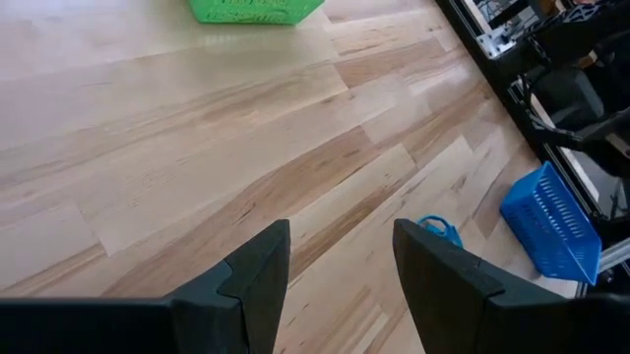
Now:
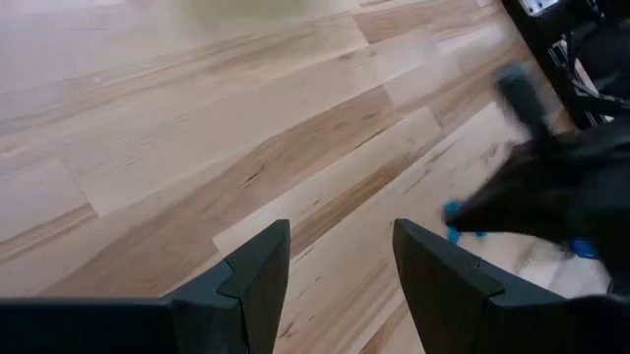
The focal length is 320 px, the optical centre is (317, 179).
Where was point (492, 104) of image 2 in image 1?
[459, 139]
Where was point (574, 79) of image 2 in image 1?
[531, 114]
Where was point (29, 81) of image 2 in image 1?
[46, 133]
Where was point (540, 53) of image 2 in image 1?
[501, 91]
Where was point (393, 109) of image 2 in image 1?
[371, 147]
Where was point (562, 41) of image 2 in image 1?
[519, 81]
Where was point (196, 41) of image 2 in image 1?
[194, 92]
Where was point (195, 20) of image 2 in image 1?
[193, 73]
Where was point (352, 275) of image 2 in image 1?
[338, 302]
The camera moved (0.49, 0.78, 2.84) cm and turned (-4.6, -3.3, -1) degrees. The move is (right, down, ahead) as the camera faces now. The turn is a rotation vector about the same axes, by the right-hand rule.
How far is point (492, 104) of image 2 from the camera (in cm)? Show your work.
Same point in image 1: (459, 139)
Lens distortion: small
With the camera's turn undone = (459, 139) rotated by (4.6, 3.3, 1) degrees = (485, 114)
Parallax in y = 114 - 104 = 10 px
Pixels from centre = 114 - 179 = -65 px
Depth = (focal length · move down - pixels from centre · move ahead) / parallax = (320 · 0.78 - (-65) · 2.84) / 10 = (249.6 - (-184.6)) / 10 = 434.2 / 10 = 43.4 cm
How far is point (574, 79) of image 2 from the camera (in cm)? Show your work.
Same point in image 1: (531, 114)
Lens distortion: small
With the camera's turn undone = (531, 114) rotated by (4.6, 3.3, 1) degrees = (565, 88)
Parallax in x = 565 - 574 = -9 px, too small to triangulate
Depth by eye ≈ 55.0 cm
